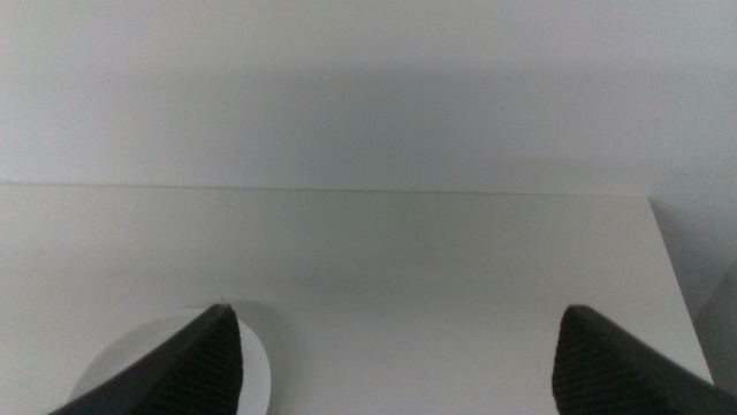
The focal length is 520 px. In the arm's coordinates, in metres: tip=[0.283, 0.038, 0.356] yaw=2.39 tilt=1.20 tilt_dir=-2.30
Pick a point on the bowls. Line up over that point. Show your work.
Bowls: at (256, 369)
Where the gripper would land: below the image
Gap right in the image ~ -0.137 m
Gap up in the image ~ 0.208 m
Image right, in the arm's axes = (cos(yaw), sin(yaw)) = (cos(2.39), sin(2.39)) = (-0.731, 0.683)
Image up, in the arm's axes = (-sin(yaw), cos(yaw)) = (-0.683, -0.731)
Move = gap right * image right + gap up * image up = -0.137 * (-0.731, 0.683) + 0.208 * (-0.683, -0.731) = (-0.042, -0.246) m
Goal = tip + move = (0.283, 0.038) + (-0.042, -0.246) = (0.241, -0.208) m
Distance to move = sqrt((-0.042)**2 + (-0.246)**2) = 0.250 m
Lined up before moving (within 0.02 m)? 0.250 >= 0.02, so no
